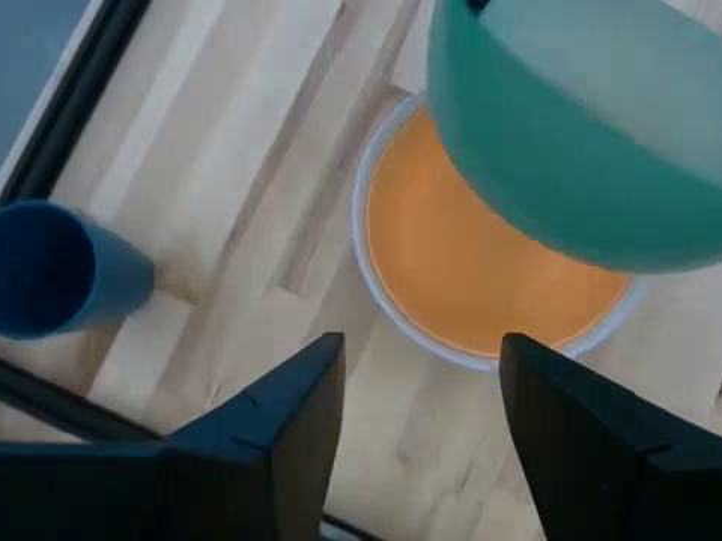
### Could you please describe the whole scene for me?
The view looks down on a light wooden surface with a blue cup lying on its side at the left and a round orange dish with a pale rim near the middle. A green bowl-like object is tilted over part of the dish at the upper right. Two dark gripper fingers reach in from the bottom of the photo.

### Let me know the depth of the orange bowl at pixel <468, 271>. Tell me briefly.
Approximately 13.8 inches.

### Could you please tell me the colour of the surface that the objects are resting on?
Light wood, pale beige

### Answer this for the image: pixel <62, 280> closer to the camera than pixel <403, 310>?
no

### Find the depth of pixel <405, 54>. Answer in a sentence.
It's 15.3 inches away.

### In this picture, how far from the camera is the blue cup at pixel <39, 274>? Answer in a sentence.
I'd say 12.8 inches.

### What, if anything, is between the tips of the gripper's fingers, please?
Nothing; they are open

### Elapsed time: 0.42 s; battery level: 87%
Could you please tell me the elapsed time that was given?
The elapsed time given is 0.42 s.

